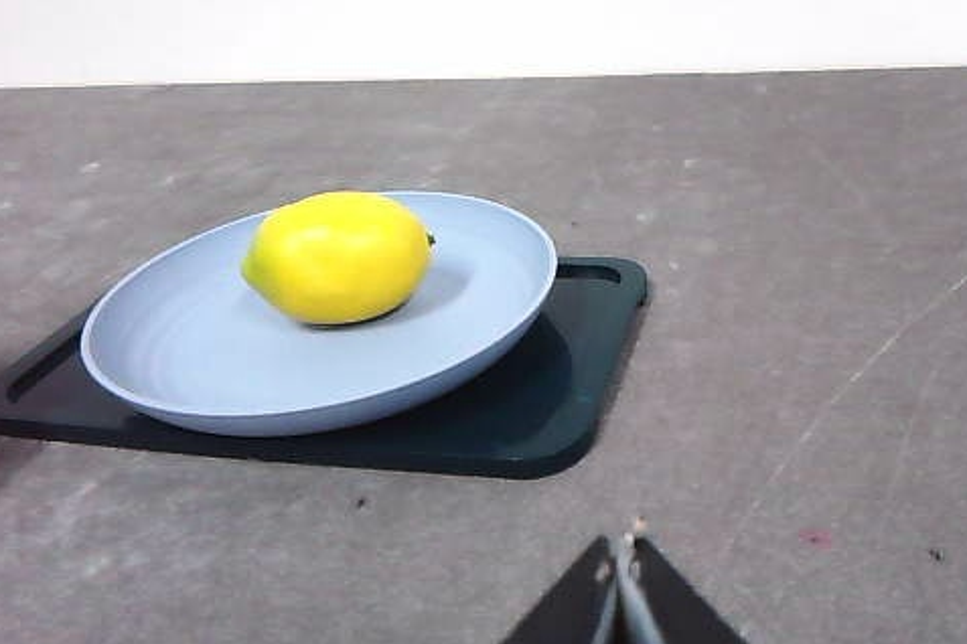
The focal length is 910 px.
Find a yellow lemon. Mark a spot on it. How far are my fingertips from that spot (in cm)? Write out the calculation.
Where the fingertips would meet: pixel (627, 603), depth ≈ 12.3 cm
Yellow lemon: pixel (337, 256), depth ≈ 38.1 cm
Ahead = object depth - fingertip depth = 38.1 - 12.3 = 25.8 cm
Right of the fingertips ≈ -11.9 cm
Down from the fingertips ≈ -8.3 cm
Straight-line distance = √(ahead² + right² + down²) = √(25.8² + (-11.9)² + (-8.3)²) = 29.6 cm
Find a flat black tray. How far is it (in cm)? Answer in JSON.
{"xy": [546, 410], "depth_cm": 35.3}
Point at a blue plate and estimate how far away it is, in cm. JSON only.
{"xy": [181, 349], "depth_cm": 40.1}
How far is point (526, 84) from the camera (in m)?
0.748
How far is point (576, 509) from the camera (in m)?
0.315
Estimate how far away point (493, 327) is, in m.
0.396
